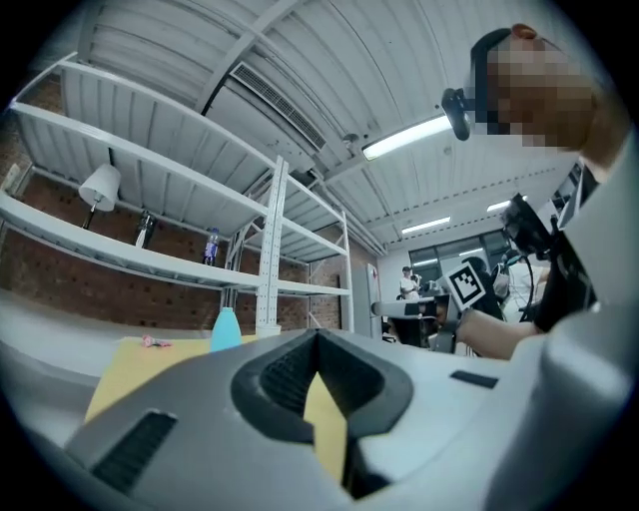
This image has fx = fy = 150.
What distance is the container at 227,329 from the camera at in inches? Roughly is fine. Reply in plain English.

11 inches, roughly.

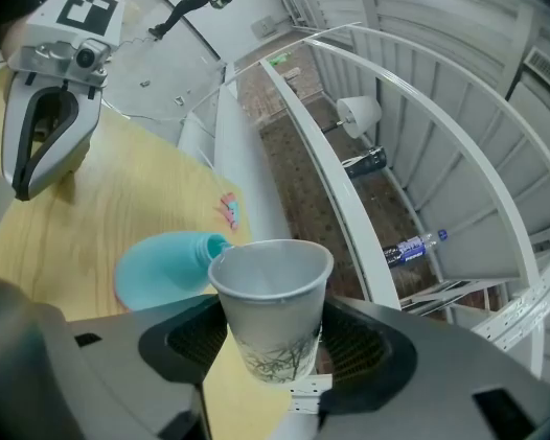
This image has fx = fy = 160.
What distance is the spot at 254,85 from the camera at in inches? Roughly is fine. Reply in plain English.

87 inches, roughly.

